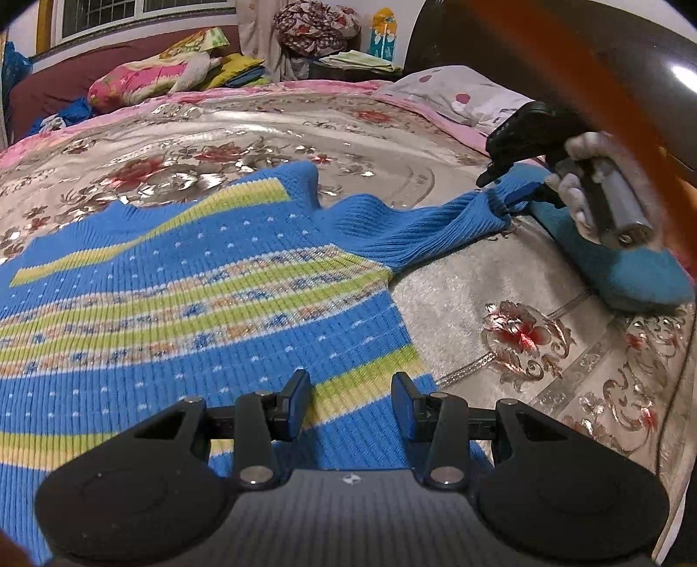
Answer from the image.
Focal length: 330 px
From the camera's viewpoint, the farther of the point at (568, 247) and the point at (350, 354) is the point at (568, 247).
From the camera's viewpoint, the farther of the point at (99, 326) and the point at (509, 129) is the point at (509, 129).
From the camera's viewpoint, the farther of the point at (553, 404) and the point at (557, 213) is the point at (557, 213).
